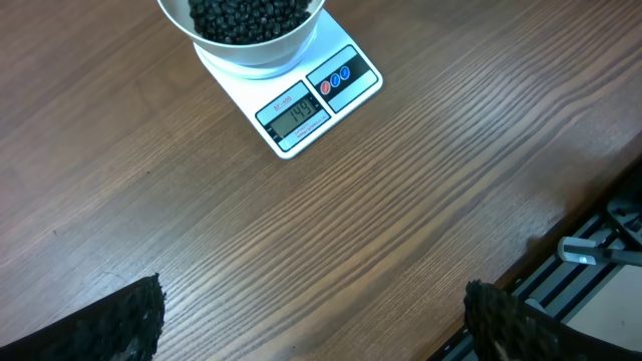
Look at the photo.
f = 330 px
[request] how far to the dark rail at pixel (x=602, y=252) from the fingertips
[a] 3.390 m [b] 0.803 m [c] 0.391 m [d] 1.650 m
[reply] c
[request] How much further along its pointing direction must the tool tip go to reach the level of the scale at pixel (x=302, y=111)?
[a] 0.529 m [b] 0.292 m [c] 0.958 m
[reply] b
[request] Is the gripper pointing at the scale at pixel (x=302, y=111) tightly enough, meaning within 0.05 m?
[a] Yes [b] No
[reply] a
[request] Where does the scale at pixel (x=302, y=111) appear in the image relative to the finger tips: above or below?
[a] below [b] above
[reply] b
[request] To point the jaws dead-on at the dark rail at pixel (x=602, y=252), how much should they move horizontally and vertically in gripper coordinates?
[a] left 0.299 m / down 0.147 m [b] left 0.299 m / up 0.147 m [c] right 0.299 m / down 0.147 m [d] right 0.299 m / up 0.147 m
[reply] c
